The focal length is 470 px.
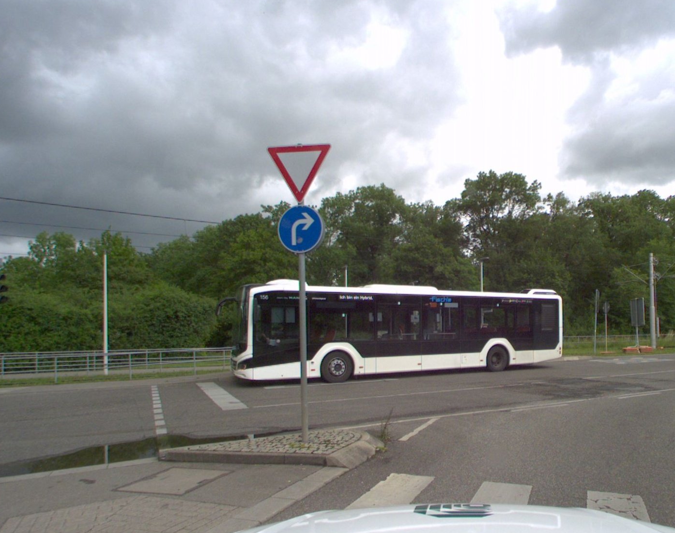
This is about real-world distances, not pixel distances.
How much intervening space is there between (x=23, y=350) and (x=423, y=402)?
1086 inches

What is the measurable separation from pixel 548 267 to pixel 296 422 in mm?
47754

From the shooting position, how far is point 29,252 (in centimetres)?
5604

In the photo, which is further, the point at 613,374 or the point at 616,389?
the point at 613,374

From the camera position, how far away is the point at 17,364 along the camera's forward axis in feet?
98.4

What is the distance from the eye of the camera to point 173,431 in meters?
8.00

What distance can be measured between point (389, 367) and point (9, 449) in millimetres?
9528

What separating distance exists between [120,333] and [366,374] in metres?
24.8

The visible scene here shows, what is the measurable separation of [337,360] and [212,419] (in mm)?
5851

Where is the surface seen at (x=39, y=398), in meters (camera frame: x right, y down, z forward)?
(-6.95, 3.26, 13.08)

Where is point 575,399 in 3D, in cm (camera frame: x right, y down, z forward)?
(498, 272, 882)

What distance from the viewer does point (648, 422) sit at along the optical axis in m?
6.36

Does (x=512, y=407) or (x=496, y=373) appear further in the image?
(x=496, y=373)

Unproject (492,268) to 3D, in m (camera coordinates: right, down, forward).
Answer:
(26.29, 0.13, 76.07)

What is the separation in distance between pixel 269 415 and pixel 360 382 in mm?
5634

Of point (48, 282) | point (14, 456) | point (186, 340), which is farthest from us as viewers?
point (48, 282)

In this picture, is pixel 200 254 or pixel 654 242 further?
pixel 200 254

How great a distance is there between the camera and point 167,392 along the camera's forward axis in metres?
13.5

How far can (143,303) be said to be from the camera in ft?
120

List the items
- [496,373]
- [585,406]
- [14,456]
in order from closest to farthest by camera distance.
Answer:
1. [14,456]
2. [585,406]
3. [496,373]

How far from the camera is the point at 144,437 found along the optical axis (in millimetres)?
7667

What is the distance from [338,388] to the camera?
12551 millimetres

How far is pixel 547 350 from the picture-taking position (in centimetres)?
1673
